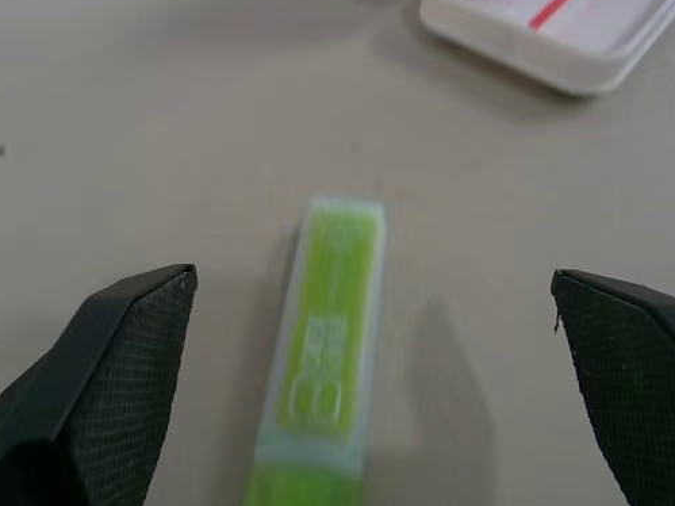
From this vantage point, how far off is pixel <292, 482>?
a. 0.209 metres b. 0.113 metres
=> b
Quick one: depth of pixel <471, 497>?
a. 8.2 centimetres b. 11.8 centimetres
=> b
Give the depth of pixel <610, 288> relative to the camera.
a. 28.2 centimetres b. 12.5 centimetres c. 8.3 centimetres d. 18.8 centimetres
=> c
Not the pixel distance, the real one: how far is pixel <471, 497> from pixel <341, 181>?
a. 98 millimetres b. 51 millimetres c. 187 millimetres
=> a
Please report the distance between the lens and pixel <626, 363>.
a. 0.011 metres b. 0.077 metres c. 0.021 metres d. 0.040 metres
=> b
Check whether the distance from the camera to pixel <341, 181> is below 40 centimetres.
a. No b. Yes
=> b
